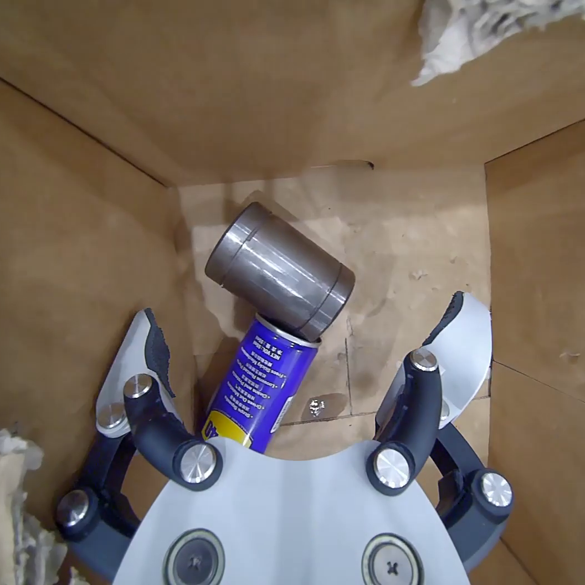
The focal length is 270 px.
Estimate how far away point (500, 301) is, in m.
0.18
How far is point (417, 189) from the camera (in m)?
0.18
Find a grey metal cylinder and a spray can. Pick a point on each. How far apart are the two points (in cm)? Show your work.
Grey metal cylinder: at (261, 258), depth ≈ 13.0 cm
Spray can: at (251, 401), depth ≈ 14.6 cm
Offset across the image ≈ 7.6 cm
Depth offset = 14.6 − 13.0 = 1.6 cm
Straight-line distance = √(offset across the image² + depth offset²) = √(7.6² + 1.6²) = 7.8 cm
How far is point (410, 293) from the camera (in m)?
0.19
